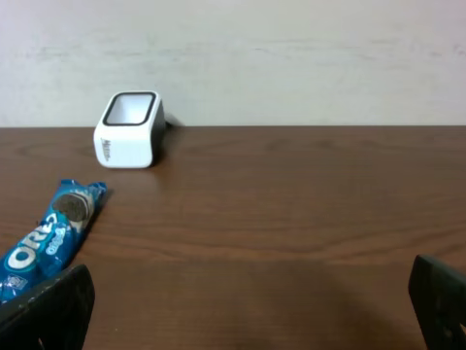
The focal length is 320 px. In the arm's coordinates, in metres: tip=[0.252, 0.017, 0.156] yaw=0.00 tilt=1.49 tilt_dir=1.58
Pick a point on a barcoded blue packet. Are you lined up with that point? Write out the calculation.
Barcoded blue packet: pixel (35, 261)
Spot straight below the gripper: below the image
Error right in the image ≈ -0.202 m
Error up in the image ≈ 0.147 m
Image right, in the arm's axes = (cos(yaw), sin(yaw)) = (cos(0.00), sin(0.00)) = (1.000, 0.000)
Image up, in the arm's axes = (-sin(yaw), cos(yaw)) = (0.000, 1.000)
Move = error right · image right + error up · image up = -0.202 · (1.000, 0.000) + 0.147 · (0.000, 1.000) = (-0.202, 0.147) m
Goal = tip + move = (0.252, 0.017) + (-0.202, 0.147) = (0.050, 0.164) m
Distance to move = √((-0.202)² + 0.147²) = 0.250 m
Lined up (within 0.02 m)? 0.250 ≥ 0.02, so no
